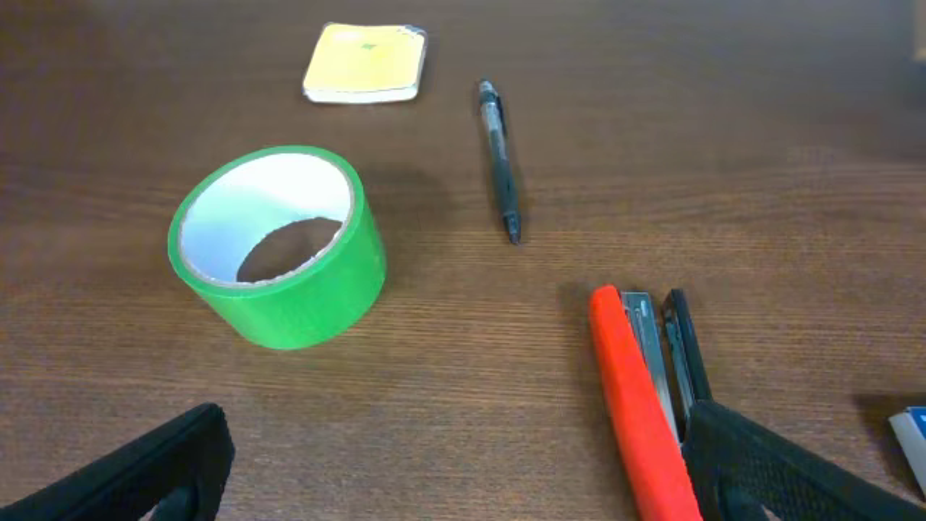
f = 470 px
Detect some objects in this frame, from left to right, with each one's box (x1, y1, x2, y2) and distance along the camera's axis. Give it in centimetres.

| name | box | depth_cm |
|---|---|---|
| green tape roll | [168, 146, 386, 349] | 23.9 |
| yellow sticky note pad | [302, 23, 427, 103] | 34.6 |
| dark pen | [479, 80, 521, 245] | 31.3 |

